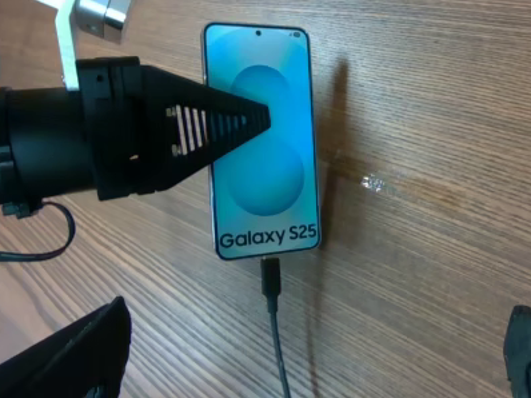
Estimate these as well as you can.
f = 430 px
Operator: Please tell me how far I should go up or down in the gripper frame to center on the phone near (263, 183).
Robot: 0.049 meters down
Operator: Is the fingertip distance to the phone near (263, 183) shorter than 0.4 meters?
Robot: Yes
